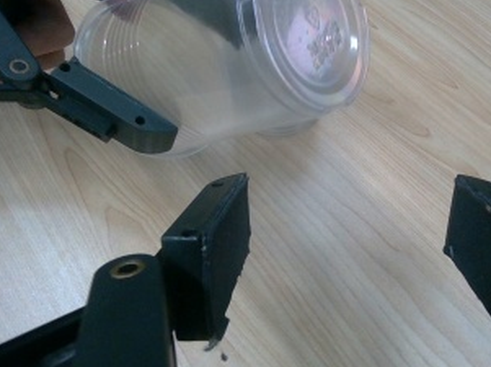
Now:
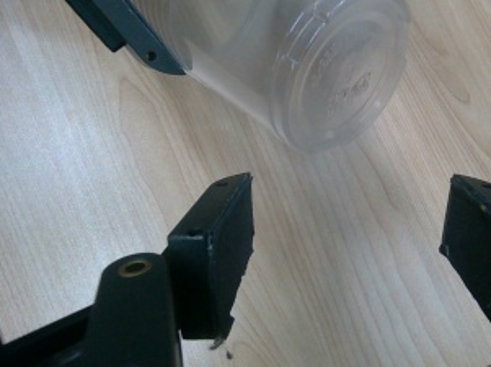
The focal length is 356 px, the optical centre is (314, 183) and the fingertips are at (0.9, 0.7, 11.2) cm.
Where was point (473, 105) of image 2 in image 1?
[435, 135]
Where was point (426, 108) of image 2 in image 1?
[392, 151]
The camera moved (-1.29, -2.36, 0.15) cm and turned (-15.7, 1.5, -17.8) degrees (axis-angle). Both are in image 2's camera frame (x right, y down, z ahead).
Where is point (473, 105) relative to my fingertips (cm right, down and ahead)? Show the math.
In image 1: (435, 135)
Lens distortion: small
Without the rotation = (435, 135) rotated by (15.7, -1.5, 17.8) degrees = (457, 74)
Parallax in y = 74 - 105 = -31 px
Pixels from centre = 74 - 183 = -109 px
Depth = (focal length · move down - pixels from centre · move ahead) / parallax = (356 · (-2.36) - (-109) · 0.15) / (-31) = (-840.16 - (-16.35)) / (-31) = -823.81 / (-31) = 26.6 cm
Right of the camera = (x - centre x) · depth / focal length = (473 - 314) · 26.6 / 356 = 11.9 cm
Down from the camera = (y - centre y) · depth / focal length = (105 - 183) · 26.6 / 356 = -5.8 cm
Offset = (right, down, depth) - fingertips = (11.9, -5.8, 26.6) - (0.9, 0.7, 11.2) = (11.0, -6.5, 15.4) cm
Is that point where the fingertips would close? no
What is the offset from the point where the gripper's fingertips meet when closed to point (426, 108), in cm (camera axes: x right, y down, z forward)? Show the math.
In image 1: (392, 151)
Lens distortion: small
Without the rotation = (392, 151) rotated by (15.7, -1.5, 17.8) degrees = (408, 76)
Parallax in y = 76 - 108 = -32 px
Pixels from centre = 76 - 183 = -107 px
Depth = (focal length · move down - pixels from centre · move ahead) / parallax = (356 · (-2.36) - (-107) · 0.15) / (-32) = (-840.16 - (-16.05)) / (-32) = -824.11 / (-32) = 25.8 cm
Right of the camera = (x - centre x) · depth / focal length = (426 - 314) · 25.8 / 356 = 8.1 cm
Down from the camera = (y - centre y) · depth / focal length = (108 - 183) · 25.8 / 356 = -5.4 cm
Offset = (right, down, depth) - fingertips = (8.1, -5.4, 25.8) - (0.9, 0.7, 11.2) = (7.2, -6.1, 14.6) cm
Is that point where the fingertips would close? no
